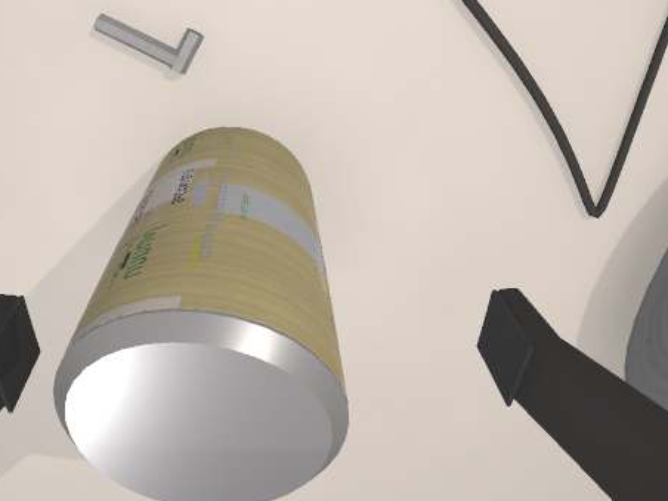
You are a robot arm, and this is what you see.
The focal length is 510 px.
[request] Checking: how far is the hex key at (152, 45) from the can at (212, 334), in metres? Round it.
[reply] Just about 0.12 metres.
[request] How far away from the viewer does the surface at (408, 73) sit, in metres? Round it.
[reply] About 0.19 metres from the camera.
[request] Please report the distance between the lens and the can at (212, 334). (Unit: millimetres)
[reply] Approximately 89 millimetres.
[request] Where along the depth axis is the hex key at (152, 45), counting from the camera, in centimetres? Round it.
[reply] 16 centimetres from the camera.
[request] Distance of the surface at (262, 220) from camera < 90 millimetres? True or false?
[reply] False
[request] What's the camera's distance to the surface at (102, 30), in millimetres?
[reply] The surface at (102, 30) sits about 159 millimetres away.
